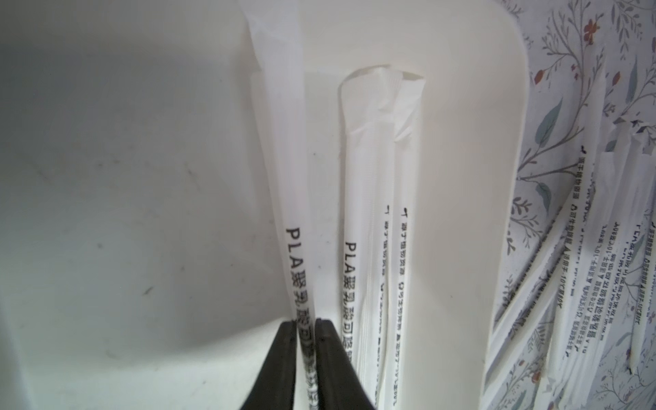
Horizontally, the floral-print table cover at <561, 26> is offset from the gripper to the right.
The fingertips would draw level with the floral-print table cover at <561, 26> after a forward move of 8.3 cm.
